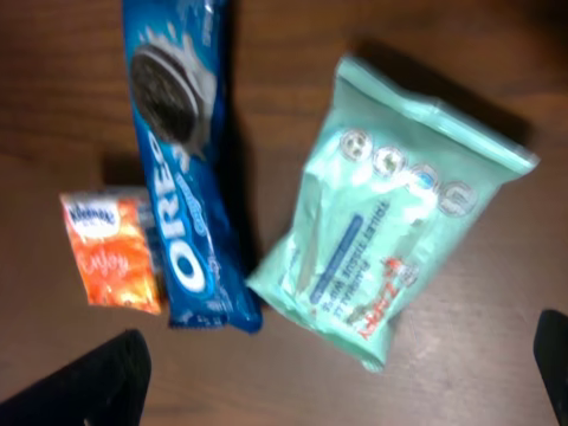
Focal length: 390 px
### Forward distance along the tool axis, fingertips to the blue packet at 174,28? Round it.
About 0.12 metres

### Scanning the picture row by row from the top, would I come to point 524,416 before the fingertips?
No

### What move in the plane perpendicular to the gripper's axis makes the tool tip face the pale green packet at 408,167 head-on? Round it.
0.03 metres to the right; 0.02 metres up

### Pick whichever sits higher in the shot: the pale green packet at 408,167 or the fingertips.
The pale green packet at 408,167

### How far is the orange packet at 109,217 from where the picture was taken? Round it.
About 0.21 metres

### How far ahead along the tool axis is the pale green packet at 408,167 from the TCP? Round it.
About 0.08 metres

